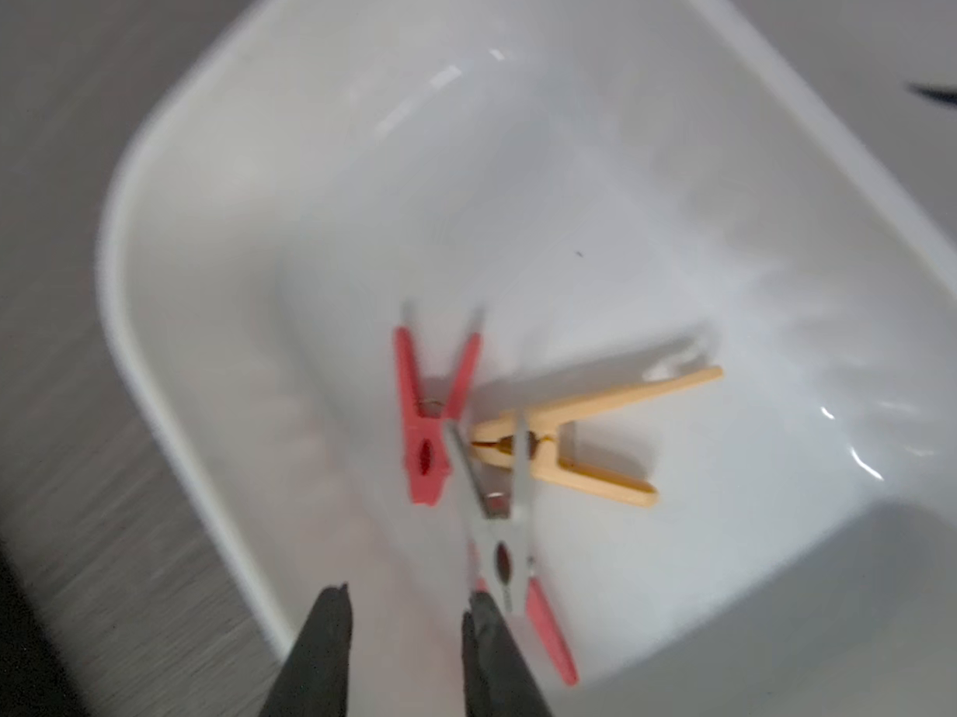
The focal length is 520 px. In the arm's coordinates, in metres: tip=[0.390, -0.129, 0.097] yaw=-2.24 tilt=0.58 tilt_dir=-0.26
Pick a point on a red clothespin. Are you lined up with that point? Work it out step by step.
Red clothespin: pixel (426, 427)
Where the gripper would land: (481, 508)
Offset right in the image ≈ -0.019 m
Offset up in the image ≈ 0.021 m
Image right, in the arm's axes = (cos(yaw), sin(yaw)) = (cos(-2.24), sin(-2.24)) = (-0.620, -0.784)
Image up, in the arm's axes = (-sin(yaw), cos(yaw)) = (0.784, -0.620)
Move = offset right * image right + offset up * image up = -0.019 * (-0.620, -0.784) + 0.021 * (0.784, -0.620) = (0.028, 0.002) m
Goal = tip + move = (0.390, -0.129) + (0.028, 0.002) = (0.418, -0.127) m
Distance to move = sqrt(0.028^2 + 0.002^2) = 0.028 m
Lined up (within 0.02 m)? 0.028 >= 0.02, so no
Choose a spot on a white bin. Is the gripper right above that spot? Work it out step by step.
White bin: pixel (110, 268)
Where the gripper would land: (481, 508)
Offset right in the image ≈ -0.095 m
Offset up in the image ≈ 0.065 m
Image right, in the arm's axes = (cos(yaw), sin(yaw)) = (cos(-2.24), sin(-2.24)) = (-0.620, -0.784)
Image up, in the arm's axes = (-sin(yaw), cos(yaw)) = (0.784, -0.620)
Move = offset right * image right + offset up * image up = -0.095 * (-0.620, -0.784) + 0.065 * (0.784, -0.620) = (0.110, 0.034) m
Goal = tip + move = (0.390, -0.129) + (0.110, 0.034) = (0.500, -0.095) m
Distance to move = sqrt(0.110^2 + 0.034^2) = 0.115 m
Lined up (within 0.02 m)? 0.115 >= 0.02, so no
